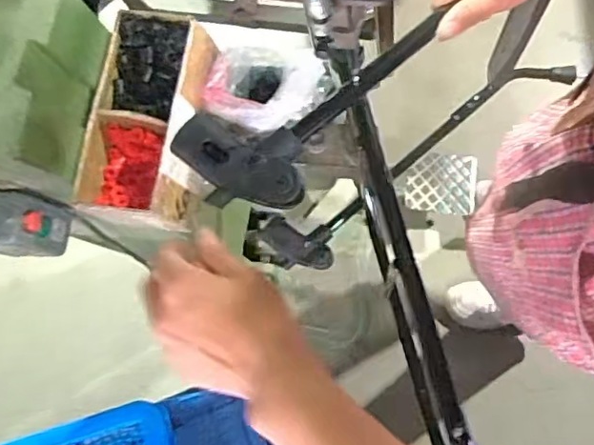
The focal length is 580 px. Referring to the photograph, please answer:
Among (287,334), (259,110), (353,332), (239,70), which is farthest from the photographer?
(353,332)

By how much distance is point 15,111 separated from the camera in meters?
0.465

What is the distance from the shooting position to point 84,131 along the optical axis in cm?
55.2

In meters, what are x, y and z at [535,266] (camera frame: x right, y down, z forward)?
(0.222, 0.041, 0.514)

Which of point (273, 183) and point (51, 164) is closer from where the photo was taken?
point (273, 183)

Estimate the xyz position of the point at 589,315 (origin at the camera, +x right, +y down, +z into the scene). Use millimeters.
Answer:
(241, 78, 452)

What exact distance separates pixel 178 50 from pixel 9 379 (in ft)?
3.696

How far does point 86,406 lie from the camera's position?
1452mm

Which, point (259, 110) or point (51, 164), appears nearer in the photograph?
point (51, 164)

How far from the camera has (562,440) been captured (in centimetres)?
120.8

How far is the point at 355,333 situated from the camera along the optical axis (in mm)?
1303

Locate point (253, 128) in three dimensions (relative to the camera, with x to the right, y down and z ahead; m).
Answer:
(-0.041, -0.093, 0.570)

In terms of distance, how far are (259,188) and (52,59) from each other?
0.221 meters

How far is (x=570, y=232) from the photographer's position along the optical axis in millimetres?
433

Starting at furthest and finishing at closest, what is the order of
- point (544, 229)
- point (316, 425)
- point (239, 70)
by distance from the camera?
point (239, 70) > point (544, 229) > point (316, 425)

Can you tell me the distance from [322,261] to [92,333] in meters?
0.904

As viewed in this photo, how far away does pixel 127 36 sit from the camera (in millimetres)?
578

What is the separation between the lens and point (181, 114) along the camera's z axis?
0.547 meters

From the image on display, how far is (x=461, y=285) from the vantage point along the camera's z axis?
50.82 inches

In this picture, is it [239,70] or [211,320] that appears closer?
[211,320]

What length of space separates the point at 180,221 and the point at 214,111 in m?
0.111

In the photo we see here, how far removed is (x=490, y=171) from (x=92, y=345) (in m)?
1.032

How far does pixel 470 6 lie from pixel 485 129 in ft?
3.319
